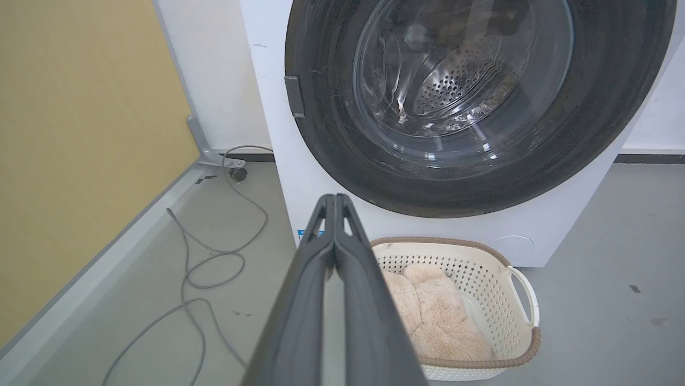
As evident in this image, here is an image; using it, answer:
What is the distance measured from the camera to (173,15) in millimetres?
839

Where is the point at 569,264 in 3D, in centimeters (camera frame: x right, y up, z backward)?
(58.8, -19.9, -65.3)

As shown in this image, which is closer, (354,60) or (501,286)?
(354,60)

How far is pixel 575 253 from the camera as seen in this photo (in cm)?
67.4

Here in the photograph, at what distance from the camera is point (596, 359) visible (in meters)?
0.479

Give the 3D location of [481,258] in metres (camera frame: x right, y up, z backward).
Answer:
(0.292, -0.148, -0.540)

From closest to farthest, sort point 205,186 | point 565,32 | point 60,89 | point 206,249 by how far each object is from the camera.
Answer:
point 565,32 → point 60,89 → point 206,249 → point 205,186

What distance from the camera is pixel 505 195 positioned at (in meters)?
0.449

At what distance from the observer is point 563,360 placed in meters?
0.488

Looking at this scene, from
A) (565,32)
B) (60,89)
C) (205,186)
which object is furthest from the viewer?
(205,186)

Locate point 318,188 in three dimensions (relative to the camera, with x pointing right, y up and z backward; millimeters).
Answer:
(-44, -5, -534)

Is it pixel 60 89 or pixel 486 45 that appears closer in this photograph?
pixel 486 45

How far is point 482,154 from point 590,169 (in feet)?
0.629

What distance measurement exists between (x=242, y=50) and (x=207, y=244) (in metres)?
0.654

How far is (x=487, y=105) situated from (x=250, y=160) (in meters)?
0.990

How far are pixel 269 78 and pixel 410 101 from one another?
0.774 feet

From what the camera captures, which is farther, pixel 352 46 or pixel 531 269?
pixel 531 269

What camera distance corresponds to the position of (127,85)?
0.742 meters

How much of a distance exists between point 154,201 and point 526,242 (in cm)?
108.8

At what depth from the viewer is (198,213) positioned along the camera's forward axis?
0.937 m

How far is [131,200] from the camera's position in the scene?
0.794 m

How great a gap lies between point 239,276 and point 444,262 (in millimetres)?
525

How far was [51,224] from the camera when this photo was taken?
1.894 ft
